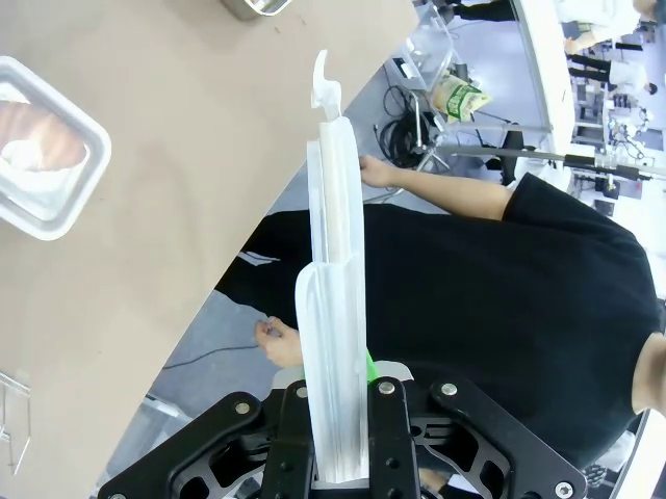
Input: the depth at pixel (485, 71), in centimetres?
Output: 243.0 centimetres
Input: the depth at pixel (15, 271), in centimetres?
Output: 32.6 centimetres
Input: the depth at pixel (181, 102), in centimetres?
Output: 43.5 centimetres
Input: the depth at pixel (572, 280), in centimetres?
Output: 48.5 centimetres
